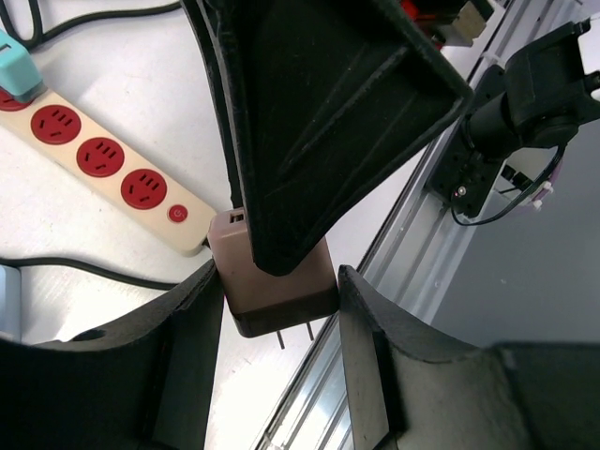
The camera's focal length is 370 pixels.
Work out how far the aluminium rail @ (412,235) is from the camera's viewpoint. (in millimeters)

397

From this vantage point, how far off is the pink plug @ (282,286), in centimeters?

13.0

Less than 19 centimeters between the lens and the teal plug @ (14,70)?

No

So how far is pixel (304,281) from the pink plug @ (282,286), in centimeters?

0.8

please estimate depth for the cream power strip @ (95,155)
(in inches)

12.1

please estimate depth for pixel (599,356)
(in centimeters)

3.3

